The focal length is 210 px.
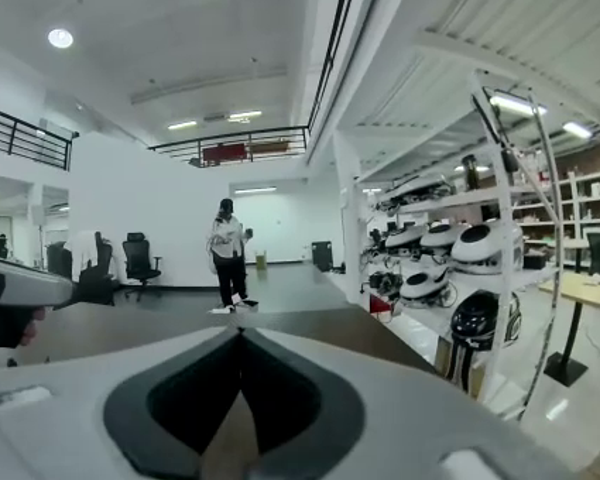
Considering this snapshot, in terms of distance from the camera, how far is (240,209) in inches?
224.44

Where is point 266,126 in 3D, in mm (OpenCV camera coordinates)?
(-1206, -4581, 7849)

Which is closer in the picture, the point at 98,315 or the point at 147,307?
the point at 98,315

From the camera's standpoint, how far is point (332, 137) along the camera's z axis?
300.9cm

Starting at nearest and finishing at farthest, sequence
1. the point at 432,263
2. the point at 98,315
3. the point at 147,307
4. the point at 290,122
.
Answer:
the point at 98,315 → the point at 432,263 → the point at 147,307 → the point at 290,122

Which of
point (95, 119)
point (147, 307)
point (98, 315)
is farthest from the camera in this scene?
point (95, 119)

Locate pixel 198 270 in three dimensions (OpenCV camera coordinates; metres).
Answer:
(-1.778, 0.567, 3.481)

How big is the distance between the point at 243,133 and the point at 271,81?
99.11 inches

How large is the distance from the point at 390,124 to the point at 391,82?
126.8cm

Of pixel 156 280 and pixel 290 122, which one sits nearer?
pixel 156 280

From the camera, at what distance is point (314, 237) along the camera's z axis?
6147 mm

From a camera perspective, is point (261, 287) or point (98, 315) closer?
point (98, 315)

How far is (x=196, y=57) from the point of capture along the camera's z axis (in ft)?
13.346

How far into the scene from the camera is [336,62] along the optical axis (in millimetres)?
1880

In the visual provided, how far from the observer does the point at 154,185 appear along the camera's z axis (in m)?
3.244

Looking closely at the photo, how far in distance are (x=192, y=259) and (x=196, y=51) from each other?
209.46 inches

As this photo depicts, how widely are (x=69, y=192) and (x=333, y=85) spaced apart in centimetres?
541.8

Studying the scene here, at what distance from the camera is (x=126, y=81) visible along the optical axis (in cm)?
385.1

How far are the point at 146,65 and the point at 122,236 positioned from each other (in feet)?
15.720

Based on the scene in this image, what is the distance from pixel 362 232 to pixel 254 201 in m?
3.792

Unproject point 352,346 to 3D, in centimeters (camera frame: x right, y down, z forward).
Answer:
(13.3, 25.5, 50.4)

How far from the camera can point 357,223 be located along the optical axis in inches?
105.82

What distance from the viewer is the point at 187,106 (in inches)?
236.29
